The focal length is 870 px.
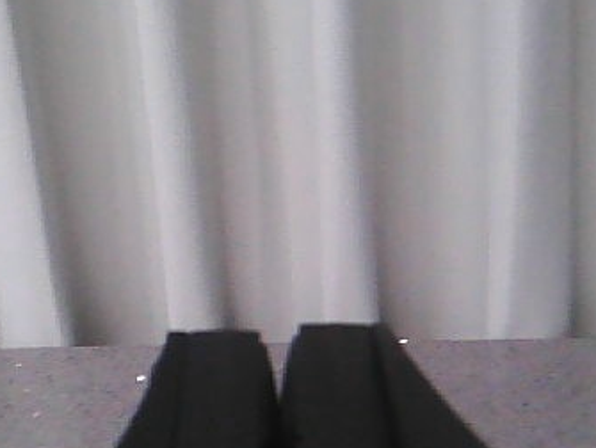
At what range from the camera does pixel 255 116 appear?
2.329 ft

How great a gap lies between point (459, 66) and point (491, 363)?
23.6 centimetres

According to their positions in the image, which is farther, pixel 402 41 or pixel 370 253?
pixel 370 253

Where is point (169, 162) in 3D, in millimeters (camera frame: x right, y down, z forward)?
(-104, -49, 702)

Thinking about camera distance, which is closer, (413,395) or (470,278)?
(413,395)

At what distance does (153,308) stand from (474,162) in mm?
303

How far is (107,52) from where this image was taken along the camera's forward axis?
687 mm

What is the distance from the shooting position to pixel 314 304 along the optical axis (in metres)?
0.768

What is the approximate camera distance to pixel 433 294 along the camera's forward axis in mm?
773

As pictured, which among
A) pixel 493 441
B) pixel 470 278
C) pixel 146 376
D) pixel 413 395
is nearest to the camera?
pixel 413 395

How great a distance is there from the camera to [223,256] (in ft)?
2.479

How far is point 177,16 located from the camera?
2.159 feet

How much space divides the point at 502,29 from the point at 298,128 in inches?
6.91

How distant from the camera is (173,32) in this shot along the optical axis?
66.2 cm

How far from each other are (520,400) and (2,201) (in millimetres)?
435

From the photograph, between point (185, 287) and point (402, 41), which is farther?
point (185, 287)

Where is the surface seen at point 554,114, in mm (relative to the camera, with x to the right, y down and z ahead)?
(197, -85, 682)

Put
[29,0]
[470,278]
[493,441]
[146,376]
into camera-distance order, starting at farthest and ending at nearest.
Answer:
[470,278] → [146,376] → [29,0] → [493,441]

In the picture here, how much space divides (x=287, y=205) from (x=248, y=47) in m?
0.142

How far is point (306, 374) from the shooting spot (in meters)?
0.100

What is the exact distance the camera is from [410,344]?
0.747 metres

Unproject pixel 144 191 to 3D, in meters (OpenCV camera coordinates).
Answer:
(-0.129, -0.028, 0.735)

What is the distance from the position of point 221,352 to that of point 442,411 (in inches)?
1.04
